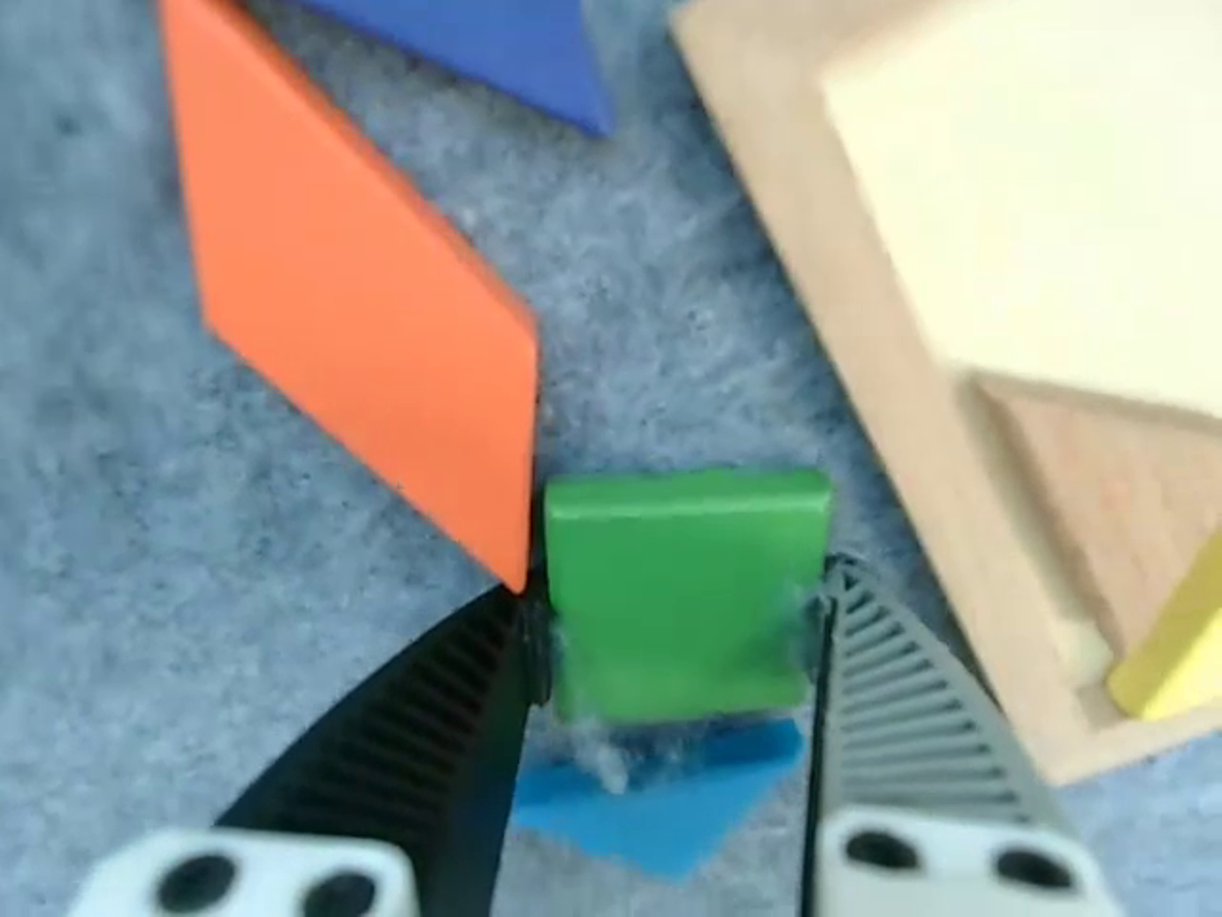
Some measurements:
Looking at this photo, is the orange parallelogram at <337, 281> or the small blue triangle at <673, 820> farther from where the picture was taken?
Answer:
the small blue triangle
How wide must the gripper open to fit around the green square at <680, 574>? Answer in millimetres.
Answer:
32 millimetres
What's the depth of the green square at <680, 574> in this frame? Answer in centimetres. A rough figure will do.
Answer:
10 centimetres
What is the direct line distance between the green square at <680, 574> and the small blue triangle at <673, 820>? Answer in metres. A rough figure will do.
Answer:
0.04 metres
